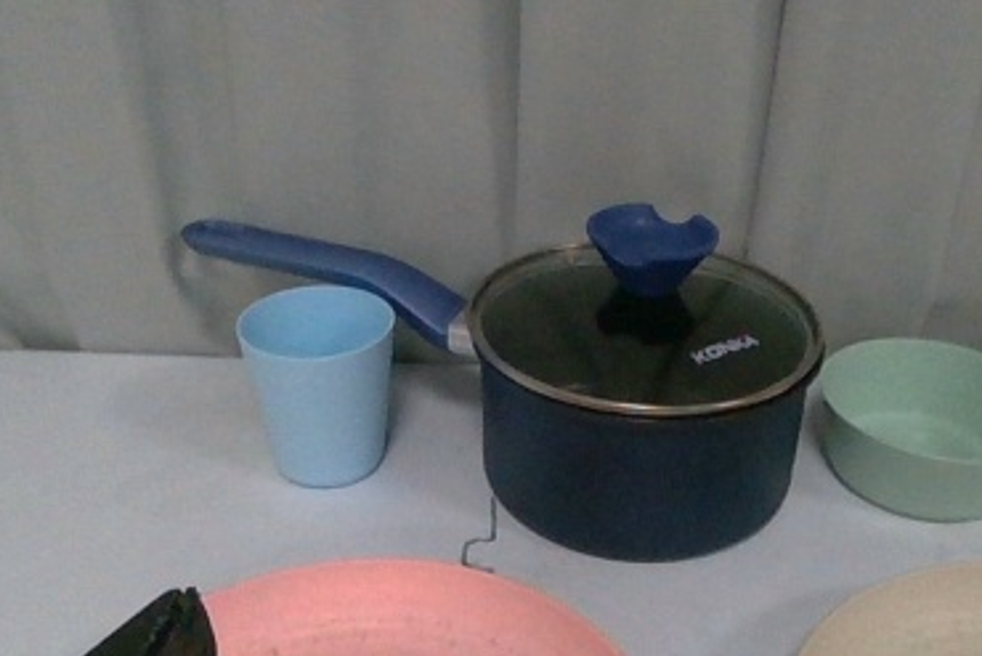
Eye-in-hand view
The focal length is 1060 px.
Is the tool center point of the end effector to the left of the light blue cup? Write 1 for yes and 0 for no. 0
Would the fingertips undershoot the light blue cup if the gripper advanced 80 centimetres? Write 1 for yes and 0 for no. 0
